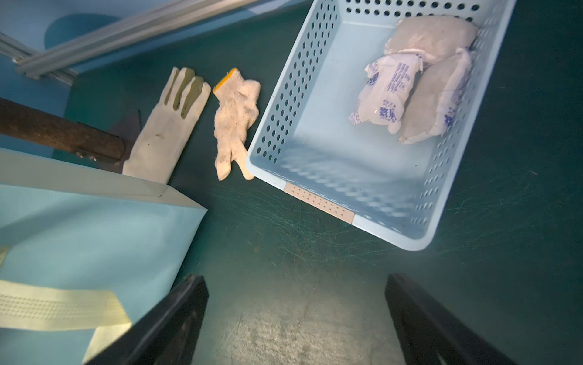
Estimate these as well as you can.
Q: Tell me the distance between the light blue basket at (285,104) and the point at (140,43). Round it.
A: approx 0.48m
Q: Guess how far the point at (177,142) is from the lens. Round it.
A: About 0.41m from the camera.
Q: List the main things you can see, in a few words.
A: Basket, white packs, gloves, wooden handle, taped box
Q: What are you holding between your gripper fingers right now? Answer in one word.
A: Nothing
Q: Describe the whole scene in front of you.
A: I'm looking down at a dark green surface with a light blue plastic basket on it, and a few small white packs are inside the basket. Two gloves lie to the left of the basket, near a wooden handle. A pale blue box with yellowish tape is at the lower left, and my two dark gripper fingers show at the bottom.
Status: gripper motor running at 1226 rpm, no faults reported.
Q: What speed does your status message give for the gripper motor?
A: The gripper motor is running at 1226 rpm.
